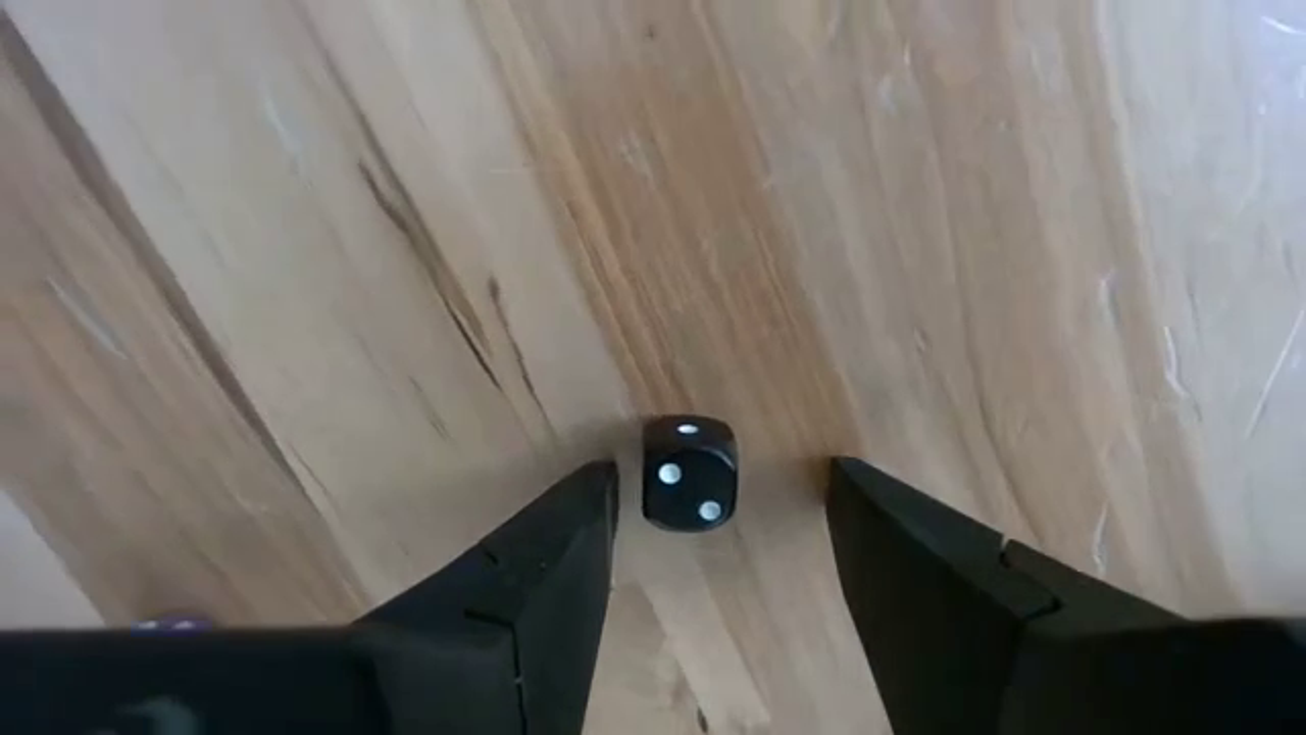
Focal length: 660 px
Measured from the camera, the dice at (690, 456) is ten centimetres away.
